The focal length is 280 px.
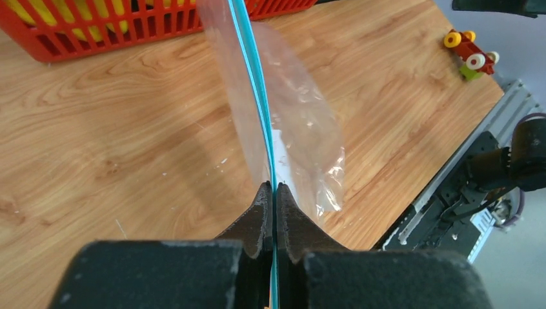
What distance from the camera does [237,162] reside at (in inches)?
13.75

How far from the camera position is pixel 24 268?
25.6cm

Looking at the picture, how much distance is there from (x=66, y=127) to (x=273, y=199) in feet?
0.943

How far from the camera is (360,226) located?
1.249ft

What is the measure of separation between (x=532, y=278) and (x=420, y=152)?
0.914ft

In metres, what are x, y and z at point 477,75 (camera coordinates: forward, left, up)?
(0.527, -0.396, 0.153)

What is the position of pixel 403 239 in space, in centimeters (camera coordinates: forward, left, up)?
(39.8, -19.0, -12.4)

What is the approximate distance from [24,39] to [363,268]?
1.141ft

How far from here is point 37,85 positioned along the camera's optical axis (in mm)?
301

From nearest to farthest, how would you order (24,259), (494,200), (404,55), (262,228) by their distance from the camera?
(262,228) → (24,259) → (494,200) → (404,55)

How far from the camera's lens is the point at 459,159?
480mm

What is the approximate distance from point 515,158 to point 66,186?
559 millimetres

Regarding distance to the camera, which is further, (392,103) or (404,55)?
(404,55)

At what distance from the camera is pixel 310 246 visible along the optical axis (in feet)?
0.241

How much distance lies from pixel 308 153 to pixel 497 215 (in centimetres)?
37.1

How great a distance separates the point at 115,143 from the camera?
0.310m

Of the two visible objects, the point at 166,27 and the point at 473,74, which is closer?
the point at 166,27

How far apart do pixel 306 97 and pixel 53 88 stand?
302 mm

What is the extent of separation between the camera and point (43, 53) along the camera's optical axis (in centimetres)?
28.2

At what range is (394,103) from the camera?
467mm

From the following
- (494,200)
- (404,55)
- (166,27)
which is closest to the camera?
(166,27)

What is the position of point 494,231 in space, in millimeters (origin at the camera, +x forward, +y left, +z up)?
(457, -374, -130)

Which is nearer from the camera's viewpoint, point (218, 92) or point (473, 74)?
point (218, 92)
